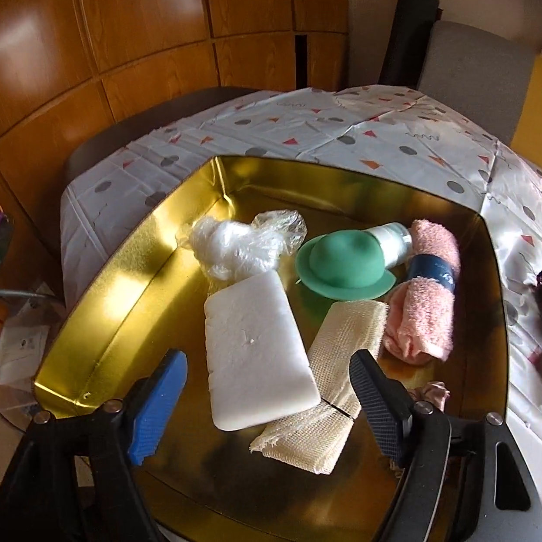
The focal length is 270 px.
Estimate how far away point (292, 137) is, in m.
0.37
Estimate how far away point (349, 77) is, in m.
1.05
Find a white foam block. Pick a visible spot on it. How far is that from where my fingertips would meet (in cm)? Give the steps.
Where the fingertips would meet: pixel (269, 354), depth: about 12.9 cm
White foam block: pixel (260, 376), depth: about 13.4 cm
Forward = object depth - fingertip depth = 13.4 - 12.9 = 0.5 cm
Right of the fingertips: about -0.4 cm
Down from the fingertips: about 1.4 cm
Straight-line distance = sqrt(forward^2 + right^2 + down^2) = sqrt(0.5^2 + (-0.4)^2 + 1.4^2) = 1.5 cm
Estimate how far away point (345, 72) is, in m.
1.01
